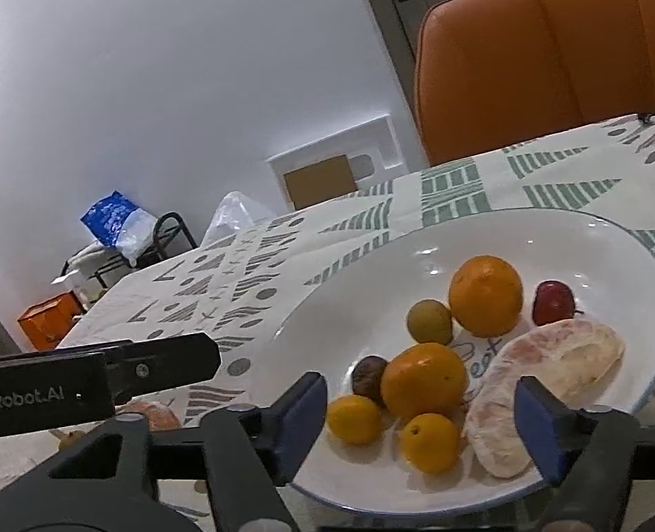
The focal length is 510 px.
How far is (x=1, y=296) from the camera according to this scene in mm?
2499

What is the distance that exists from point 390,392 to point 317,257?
0.23 m

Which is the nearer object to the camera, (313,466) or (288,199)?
(313,466)

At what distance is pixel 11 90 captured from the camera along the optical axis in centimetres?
192.5

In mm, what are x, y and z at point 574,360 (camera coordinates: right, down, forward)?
(104, 41, 200)

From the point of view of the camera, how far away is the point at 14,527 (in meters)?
0.05

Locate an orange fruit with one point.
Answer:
[155, 417]

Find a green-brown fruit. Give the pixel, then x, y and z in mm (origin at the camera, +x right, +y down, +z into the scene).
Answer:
(429,321), at (53, 29, 266)

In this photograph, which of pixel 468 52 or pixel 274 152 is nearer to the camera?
pixel 468 52

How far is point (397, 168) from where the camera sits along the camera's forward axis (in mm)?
1745

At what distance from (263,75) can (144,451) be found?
1.78m

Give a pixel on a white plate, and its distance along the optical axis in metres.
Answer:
[624, 248], 0.221 metres

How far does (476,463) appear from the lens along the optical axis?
192mm

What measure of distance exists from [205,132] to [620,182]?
1.73 meters

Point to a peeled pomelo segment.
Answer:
[549, 379]

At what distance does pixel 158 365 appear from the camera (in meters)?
0.17

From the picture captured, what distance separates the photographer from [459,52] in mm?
663

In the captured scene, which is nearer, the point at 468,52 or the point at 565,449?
the point at 565,449

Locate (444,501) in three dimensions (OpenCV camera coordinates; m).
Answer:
(0.038, 0.083, 0.164)

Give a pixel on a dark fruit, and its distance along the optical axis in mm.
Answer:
(367, 375), 249 mm

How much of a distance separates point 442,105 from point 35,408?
24.87 inches

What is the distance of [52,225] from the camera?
2.24 metres

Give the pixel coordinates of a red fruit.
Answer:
(553,303)
